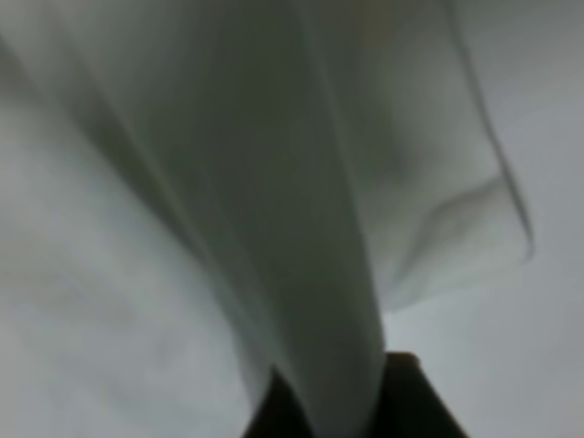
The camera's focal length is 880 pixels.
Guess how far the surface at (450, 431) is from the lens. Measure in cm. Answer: Maybe 10.0 cm.
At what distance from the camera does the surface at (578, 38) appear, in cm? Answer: Around 13.7 cm.
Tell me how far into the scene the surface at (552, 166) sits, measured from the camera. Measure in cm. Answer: That's 14.4 cm.
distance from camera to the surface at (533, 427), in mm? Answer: It's 157 mm away.
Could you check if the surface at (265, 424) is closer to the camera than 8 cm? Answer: no
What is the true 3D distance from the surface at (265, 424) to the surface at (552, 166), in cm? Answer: That's roughly 7.0 cm.
